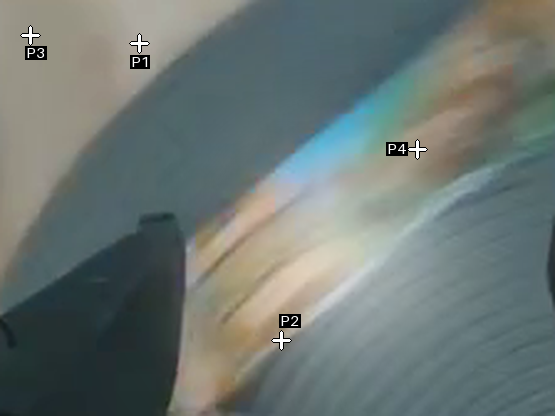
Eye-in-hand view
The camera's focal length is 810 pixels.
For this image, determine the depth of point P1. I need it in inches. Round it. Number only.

9

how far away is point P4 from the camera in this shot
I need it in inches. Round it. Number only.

8

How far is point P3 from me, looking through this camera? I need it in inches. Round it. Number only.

9

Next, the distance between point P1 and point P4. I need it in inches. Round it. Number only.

3

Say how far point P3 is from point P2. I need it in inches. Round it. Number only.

4

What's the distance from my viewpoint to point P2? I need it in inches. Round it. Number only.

8

